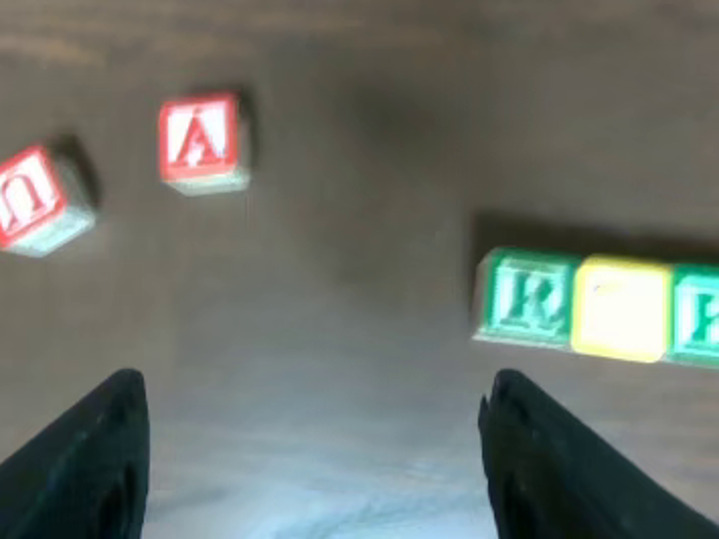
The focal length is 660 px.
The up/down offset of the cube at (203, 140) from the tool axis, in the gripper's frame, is 2.8 centimeters down.
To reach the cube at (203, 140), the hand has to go left.
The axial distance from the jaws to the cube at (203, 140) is 16.4 centimeters.
